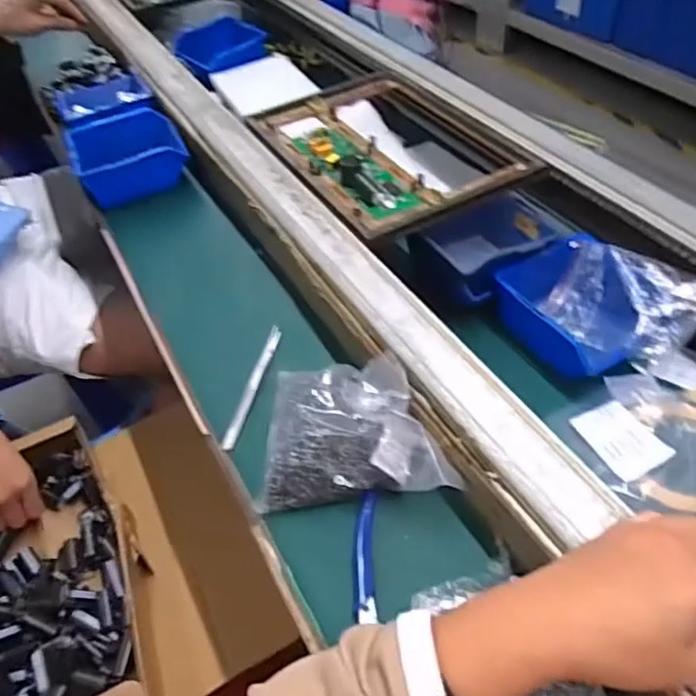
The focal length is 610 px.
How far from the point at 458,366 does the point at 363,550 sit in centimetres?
14.9

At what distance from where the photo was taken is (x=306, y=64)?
116.8 centimetres

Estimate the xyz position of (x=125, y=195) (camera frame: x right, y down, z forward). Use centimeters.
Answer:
(-28.4, -19.5, 76.0)

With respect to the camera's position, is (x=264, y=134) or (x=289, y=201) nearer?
(x=289, y=201)

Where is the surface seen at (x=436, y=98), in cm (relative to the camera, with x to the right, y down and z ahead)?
(11.3, -31.9, 77.6)

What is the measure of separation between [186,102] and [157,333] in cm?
39.0

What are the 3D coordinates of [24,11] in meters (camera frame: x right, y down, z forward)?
(-0.541, -0.562, 0.980)

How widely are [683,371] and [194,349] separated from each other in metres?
0.470

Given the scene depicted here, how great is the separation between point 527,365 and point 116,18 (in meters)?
0.939

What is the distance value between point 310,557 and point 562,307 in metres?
0.370

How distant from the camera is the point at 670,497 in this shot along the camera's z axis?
1.620 ft

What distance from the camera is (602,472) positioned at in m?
0.516

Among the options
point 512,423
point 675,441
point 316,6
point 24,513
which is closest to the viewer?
point 512,423

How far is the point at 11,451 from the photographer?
64.3cm

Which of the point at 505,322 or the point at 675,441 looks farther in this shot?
the point at 505,322

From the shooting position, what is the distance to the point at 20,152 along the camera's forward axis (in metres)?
1.120

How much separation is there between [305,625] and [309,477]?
0.103 metres

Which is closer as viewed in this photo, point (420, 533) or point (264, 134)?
point (420, 533)

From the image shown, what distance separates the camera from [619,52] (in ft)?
8.063

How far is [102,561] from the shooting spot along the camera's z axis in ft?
2.159

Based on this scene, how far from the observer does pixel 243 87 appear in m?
1.037

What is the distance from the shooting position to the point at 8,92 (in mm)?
1067

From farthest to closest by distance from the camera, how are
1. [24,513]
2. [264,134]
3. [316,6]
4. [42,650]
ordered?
[316,6] → [264,134] → [24,513] → [42,650]
